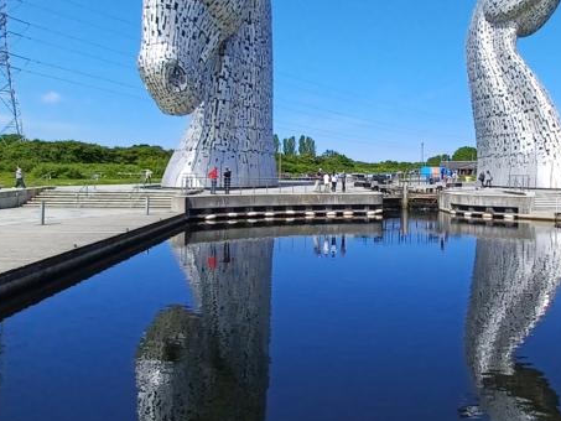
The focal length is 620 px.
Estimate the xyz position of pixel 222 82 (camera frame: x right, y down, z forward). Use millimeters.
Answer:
(-2217, -5170, 24947)

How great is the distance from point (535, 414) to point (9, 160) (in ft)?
158

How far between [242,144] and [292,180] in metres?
13.4

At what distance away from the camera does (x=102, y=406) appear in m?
6.78

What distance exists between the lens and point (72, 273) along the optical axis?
14049 millimetres

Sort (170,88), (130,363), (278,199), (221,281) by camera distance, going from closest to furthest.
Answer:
(130,363)
(221,281)
(170,88)
(278,199)

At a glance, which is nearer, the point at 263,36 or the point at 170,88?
the point at 170,88

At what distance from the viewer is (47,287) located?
12.7 m

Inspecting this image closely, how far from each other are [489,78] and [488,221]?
7231mm

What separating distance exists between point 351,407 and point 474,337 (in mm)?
3088

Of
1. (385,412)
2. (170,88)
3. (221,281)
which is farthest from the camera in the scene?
(170,88)

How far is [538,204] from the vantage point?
2459cm

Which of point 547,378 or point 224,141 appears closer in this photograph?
point 547,378

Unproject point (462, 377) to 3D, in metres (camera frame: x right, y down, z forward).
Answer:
(2.11, 1.91, 7.05)

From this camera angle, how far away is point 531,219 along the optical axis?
2419cm

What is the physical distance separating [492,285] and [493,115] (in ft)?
62.1

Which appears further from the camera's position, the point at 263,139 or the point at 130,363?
the point at 263,139

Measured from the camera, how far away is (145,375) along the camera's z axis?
767 cm

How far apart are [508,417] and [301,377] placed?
2.47 metres

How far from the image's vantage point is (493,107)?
28.8m

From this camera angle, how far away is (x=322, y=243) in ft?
65.9

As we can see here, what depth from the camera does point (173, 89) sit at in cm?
2175

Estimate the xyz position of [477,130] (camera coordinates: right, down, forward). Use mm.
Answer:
(10365, -4208, 31064)
